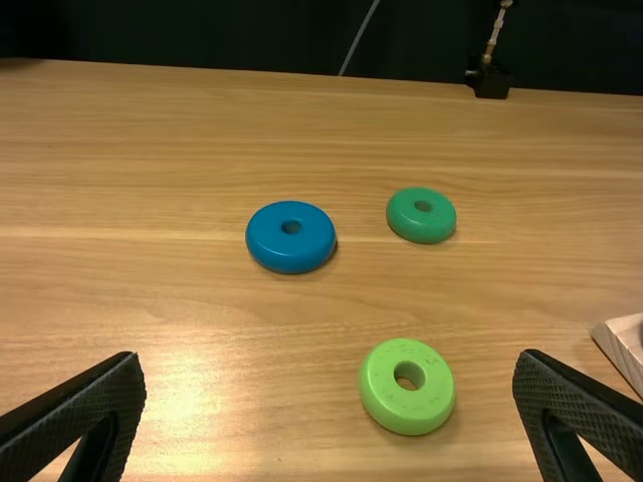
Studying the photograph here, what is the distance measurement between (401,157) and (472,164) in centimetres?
7.7

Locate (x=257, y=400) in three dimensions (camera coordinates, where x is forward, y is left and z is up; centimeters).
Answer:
(21.3, 3.7, -8.8)

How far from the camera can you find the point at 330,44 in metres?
0.557

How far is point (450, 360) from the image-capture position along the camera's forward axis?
0.241 meters

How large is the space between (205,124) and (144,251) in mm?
202

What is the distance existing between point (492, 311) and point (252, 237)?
176mm

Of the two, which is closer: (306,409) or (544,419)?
(544,419)

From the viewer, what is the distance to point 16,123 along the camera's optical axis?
0.407 meters

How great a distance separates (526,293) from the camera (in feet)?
0.944

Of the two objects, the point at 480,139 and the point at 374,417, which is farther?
the point at 480,139

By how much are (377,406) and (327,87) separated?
1.472 ft

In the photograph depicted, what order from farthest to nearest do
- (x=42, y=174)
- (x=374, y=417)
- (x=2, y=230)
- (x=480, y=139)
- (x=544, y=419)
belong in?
(x=480, y=139) → (x=42, y=174) → (x=2, y=230) → (x=374, y=417) → (x=544, y=419)

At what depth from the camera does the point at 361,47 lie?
56.5 centimetres

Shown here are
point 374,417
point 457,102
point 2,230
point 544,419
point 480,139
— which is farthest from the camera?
point 457,102

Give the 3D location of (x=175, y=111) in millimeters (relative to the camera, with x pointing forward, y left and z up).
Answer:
(453, 173, 147)

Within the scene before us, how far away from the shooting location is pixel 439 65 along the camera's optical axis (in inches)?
23.27

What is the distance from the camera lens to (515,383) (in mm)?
81

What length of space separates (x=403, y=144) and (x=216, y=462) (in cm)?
35.8

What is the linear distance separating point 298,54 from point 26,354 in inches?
19.44

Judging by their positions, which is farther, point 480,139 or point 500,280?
point 480,139

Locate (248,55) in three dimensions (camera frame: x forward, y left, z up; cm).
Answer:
(55.9, 10.9, 26.3)

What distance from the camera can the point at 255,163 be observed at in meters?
0.386

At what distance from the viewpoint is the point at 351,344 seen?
0.801ft
